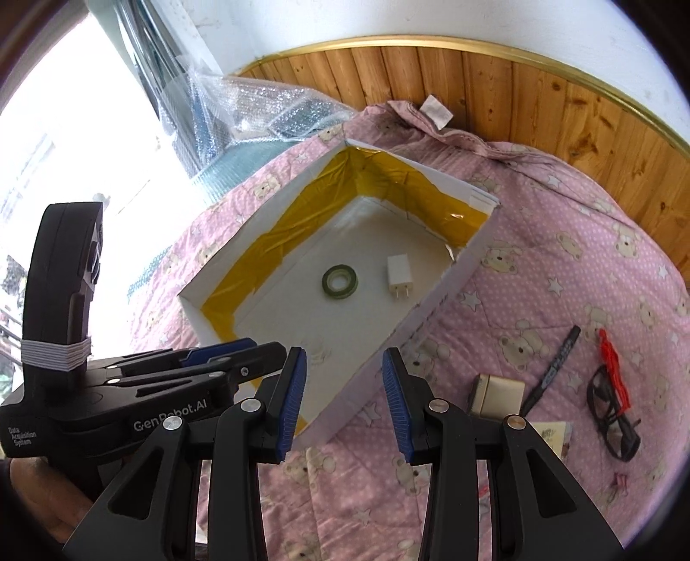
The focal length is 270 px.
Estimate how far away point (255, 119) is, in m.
0.65
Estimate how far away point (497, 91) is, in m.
0.29
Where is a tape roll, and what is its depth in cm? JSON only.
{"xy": [336, 271], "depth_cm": 37.0}
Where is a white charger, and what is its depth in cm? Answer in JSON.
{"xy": [399, 263], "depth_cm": 33.4}
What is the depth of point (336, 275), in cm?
37.0
